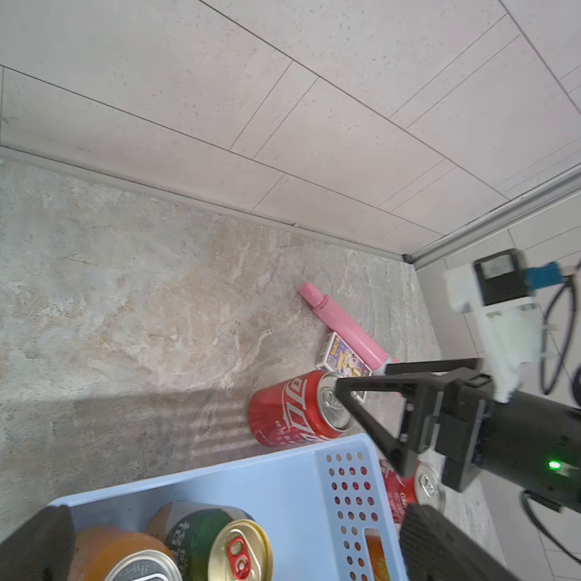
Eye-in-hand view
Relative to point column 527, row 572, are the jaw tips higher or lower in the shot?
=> Higher.
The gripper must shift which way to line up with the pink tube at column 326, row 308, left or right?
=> Right.
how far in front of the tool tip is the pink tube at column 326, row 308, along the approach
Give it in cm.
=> 39.6 centimeters.
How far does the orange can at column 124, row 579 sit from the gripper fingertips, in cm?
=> 14.7 centimeters.
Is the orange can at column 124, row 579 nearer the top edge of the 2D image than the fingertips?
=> No.
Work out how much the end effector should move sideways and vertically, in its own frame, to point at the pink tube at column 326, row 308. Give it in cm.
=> Right by 12.5 centimeters; down by 13.6 centimeters.
